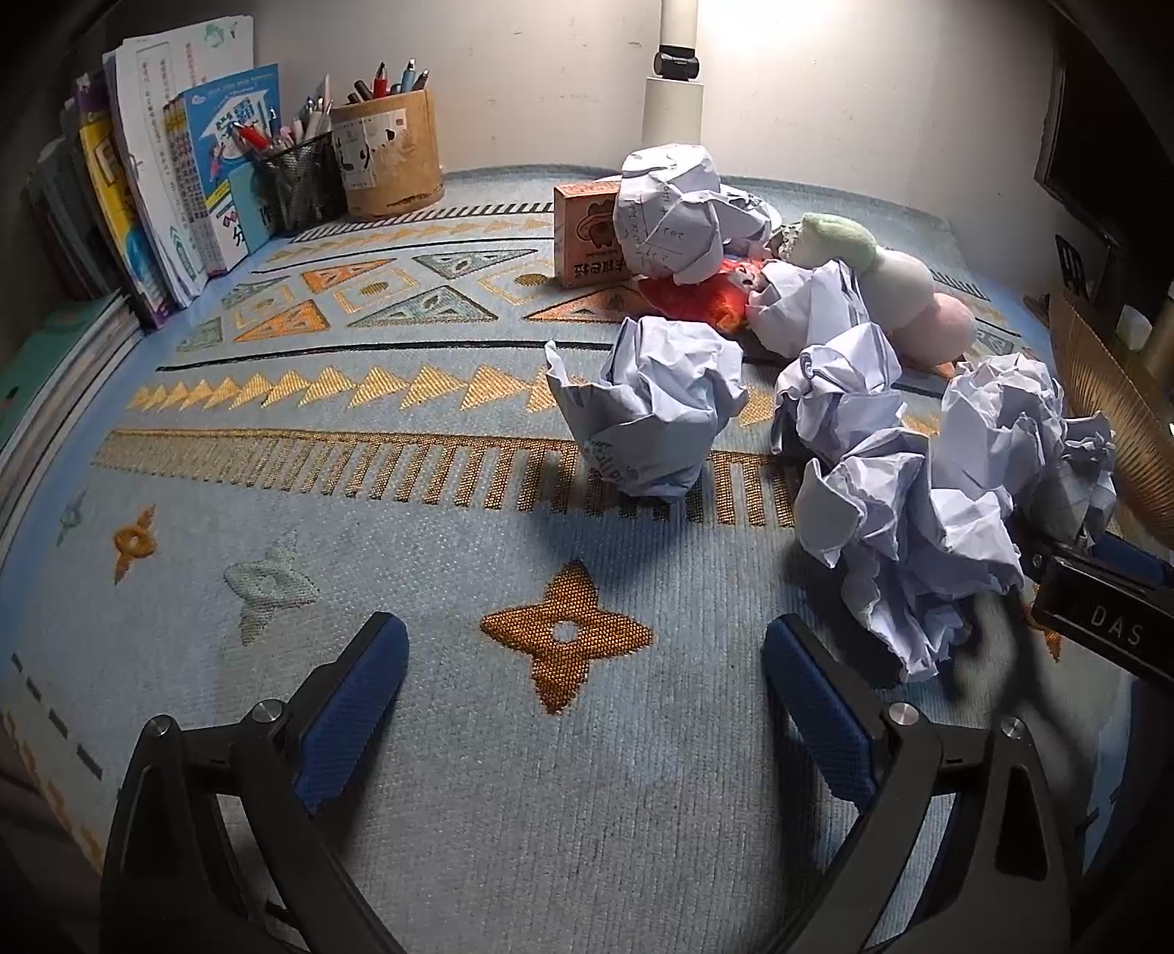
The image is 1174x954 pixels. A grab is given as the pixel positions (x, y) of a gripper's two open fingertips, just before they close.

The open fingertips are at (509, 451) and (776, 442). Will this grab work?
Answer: Yes

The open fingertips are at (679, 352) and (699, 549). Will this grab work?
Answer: Yes

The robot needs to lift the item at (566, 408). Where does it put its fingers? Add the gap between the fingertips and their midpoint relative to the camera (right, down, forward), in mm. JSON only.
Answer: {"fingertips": [[506, 393], [774, 465]], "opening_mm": 88, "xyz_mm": [17, -19, 136]}

